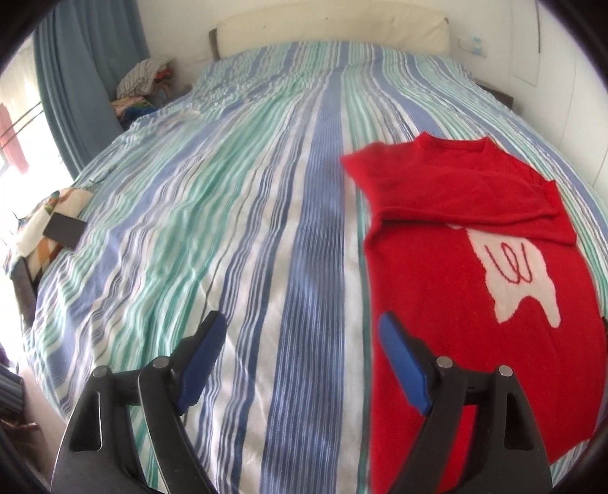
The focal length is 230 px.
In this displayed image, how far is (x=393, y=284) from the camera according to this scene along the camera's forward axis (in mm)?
189

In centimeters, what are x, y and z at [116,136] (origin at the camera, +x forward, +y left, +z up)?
(119.6, 137.3, 86.7)

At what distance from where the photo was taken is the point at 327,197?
274 mm

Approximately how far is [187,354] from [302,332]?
0.379 feet

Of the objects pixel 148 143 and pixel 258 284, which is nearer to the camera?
pixel 258 284

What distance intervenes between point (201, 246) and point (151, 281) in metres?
0.073

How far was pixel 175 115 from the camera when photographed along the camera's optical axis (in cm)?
75.5

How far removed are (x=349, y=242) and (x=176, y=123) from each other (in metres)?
0.803

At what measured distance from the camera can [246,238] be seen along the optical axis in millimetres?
247

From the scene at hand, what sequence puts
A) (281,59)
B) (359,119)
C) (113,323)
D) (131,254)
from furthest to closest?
(281,59)
(359,119)
(131,254)
(113,323)

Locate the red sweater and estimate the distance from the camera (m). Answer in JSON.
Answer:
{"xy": [467, 243], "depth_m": 0.199}

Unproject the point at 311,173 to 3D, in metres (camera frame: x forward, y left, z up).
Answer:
(0.306, -0.016, 0.106)

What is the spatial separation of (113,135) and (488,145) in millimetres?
2043

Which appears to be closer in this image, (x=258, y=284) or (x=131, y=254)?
(x=258, y=284)

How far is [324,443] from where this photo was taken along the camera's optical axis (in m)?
0.120

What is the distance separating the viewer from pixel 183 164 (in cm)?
39.4

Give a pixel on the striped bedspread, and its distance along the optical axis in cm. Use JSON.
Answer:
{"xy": [236, 212], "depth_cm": 27.6}

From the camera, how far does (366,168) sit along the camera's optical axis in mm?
285

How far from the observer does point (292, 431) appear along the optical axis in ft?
0.419
